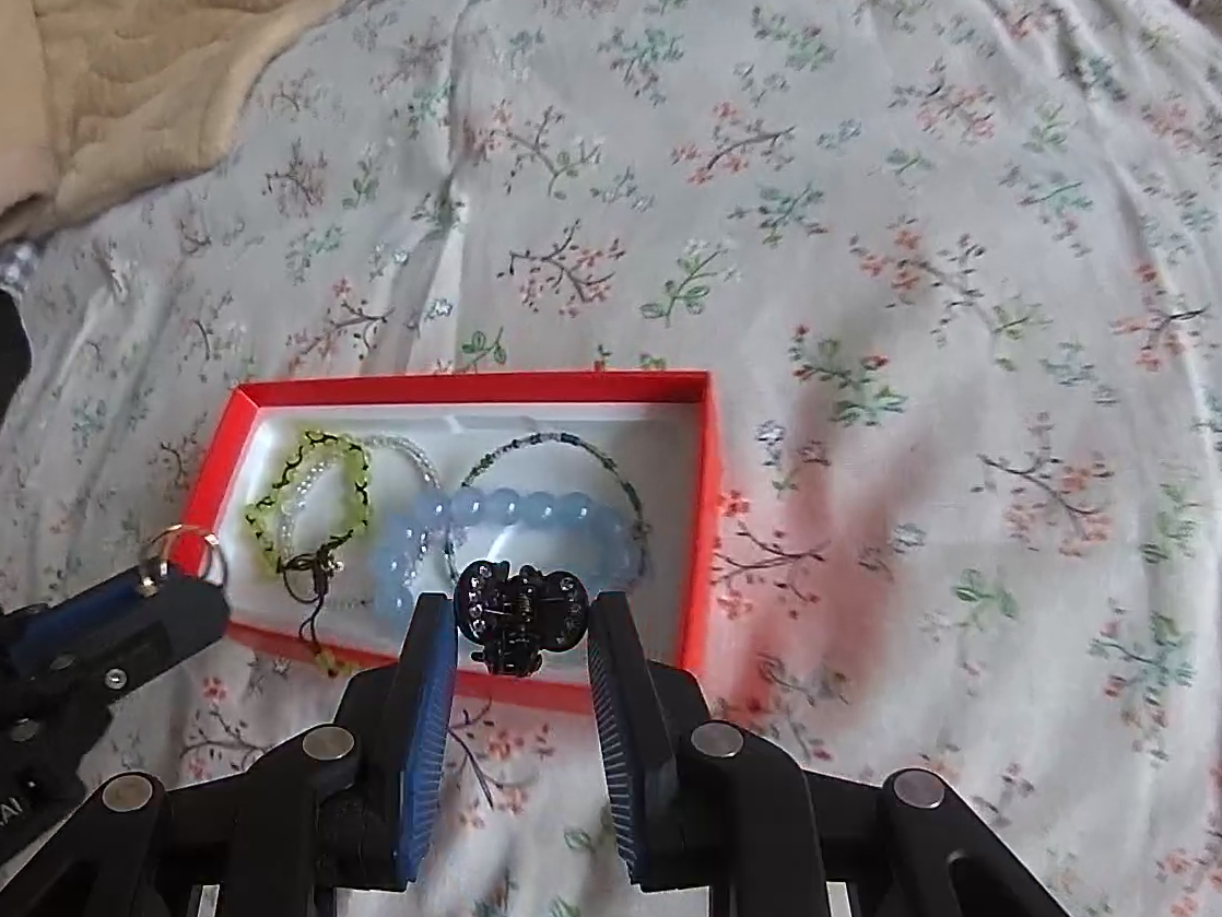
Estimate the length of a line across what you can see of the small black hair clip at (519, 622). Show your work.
Real span ≈ 2.4 cm
Edge pixels: (514, 677), (526, 565)
Apparent span = sqrt((526 - 514)^2 + (677 - 565)^2) = 113 px
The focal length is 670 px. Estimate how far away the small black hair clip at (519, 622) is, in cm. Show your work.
Distance from the camera = focal length * real span / apparent span = 670 * 2.4 / 113 = 14.2 cm
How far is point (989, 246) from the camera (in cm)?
22.1
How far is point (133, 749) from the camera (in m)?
0.245
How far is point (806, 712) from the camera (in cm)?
17.5
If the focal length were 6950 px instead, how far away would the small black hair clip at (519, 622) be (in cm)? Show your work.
Distance from the camera = focal length * real span / apparent span = 6950 * 2.4 / 113 = 147.6 cm
